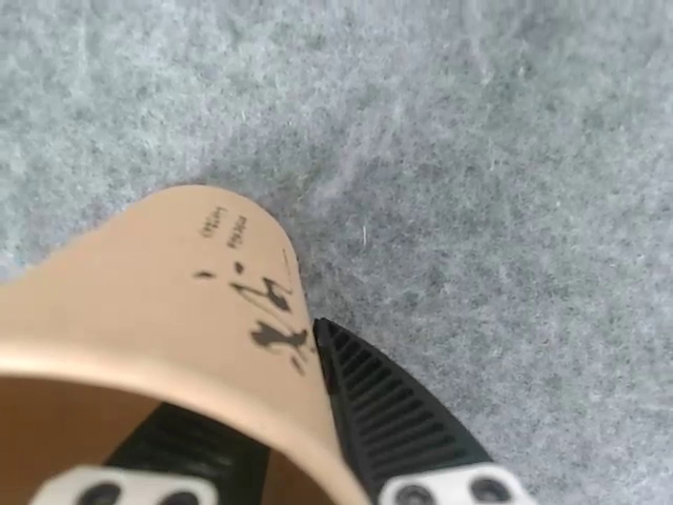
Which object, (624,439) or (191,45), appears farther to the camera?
(624,439)

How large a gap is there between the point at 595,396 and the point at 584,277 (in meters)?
0.04

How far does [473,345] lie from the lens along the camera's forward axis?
0.15m

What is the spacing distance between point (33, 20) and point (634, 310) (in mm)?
196

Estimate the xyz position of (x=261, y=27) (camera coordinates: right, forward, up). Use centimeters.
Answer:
(-2.4, 13.3, 6.3)

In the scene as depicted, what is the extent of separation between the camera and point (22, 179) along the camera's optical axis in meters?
0.13

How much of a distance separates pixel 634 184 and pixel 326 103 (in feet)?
0.32

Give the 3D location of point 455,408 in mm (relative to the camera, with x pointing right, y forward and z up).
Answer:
(35, 150, -49)

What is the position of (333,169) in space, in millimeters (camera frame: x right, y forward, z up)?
(-4, 138, 24)

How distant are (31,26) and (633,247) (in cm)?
18.7

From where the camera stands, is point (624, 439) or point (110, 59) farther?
point (624, 439)

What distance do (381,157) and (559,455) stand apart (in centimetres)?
11.3

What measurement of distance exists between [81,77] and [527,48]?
126 mm

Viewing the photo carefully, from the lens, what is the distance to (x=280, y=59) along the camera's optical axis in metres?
0.13

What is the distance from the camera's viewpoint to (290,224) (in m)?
0.14

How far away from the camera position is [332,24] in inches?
5.30

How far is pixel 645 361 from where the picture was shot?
155mm

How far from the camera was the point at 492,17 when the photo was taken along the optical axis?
0.14 metres

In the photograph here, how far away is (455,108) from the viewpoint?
0.14 metres

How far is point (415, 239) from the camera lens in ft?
0.47
